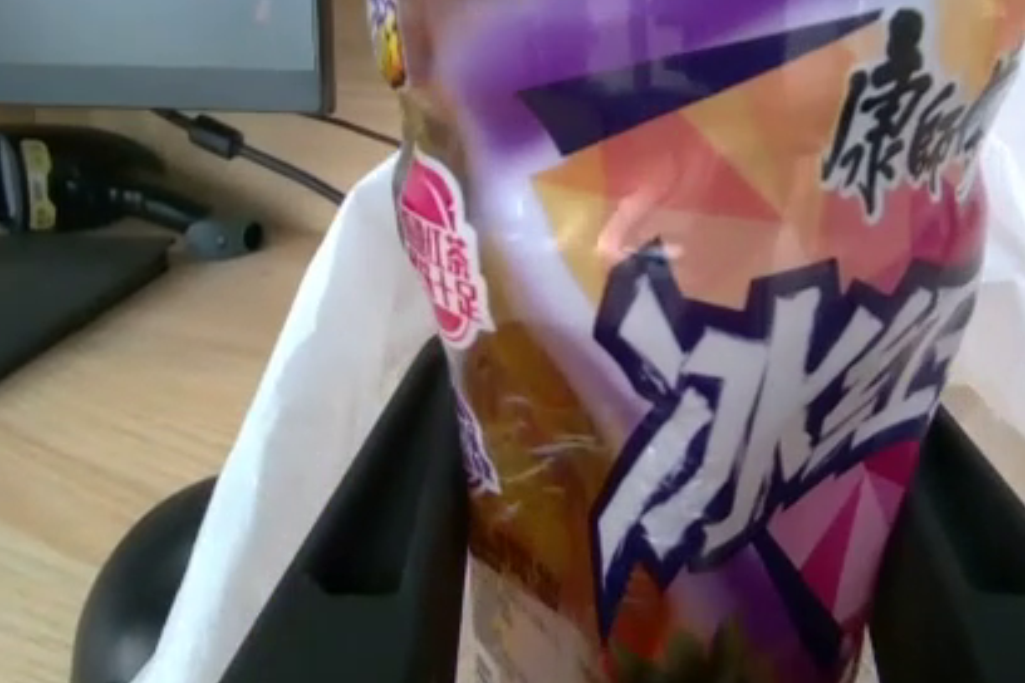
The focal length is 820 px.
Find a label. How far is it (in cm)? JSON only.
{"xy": [438, 234], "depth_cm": 7.4}
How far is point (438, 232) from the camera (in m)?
0.073
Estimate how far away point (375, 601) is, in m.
0.078
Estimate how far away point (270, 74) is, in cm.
32.0
